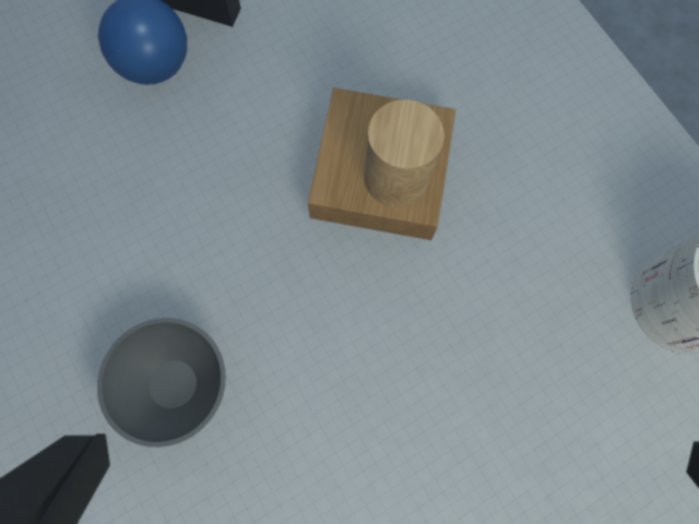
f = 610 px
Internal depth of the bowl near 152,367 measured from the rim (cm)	2.9
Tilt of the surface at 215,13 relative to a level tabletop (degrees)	90
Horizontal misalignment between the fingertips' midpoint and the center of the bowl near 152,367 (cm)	13.4
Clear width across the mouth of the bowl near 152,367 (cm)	7.9
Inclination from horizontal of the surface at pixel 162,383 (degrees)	0
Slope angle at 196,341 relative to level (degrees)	56
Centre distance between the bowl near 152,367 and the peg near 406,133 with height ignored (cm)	21.9
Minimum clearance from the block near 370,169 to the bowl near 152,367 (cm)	11.7
